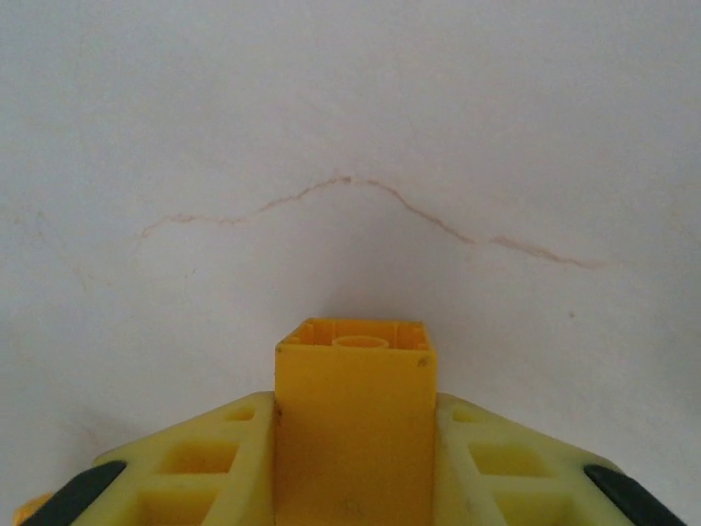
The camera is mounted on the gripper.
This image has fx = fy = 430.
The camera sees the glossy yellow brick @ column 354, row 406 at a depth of 8.2 centimetres.
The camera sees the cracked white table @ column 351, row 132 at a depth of 11.8 centimetres.
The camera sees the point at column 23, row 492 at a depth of 13.7 centimetres.
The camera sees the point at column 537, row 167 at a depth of 11.3 centimetres.
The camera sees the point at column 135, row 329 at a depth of 12.9 centimetres.
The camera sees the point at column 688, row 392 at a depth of 11.0 centimetres.
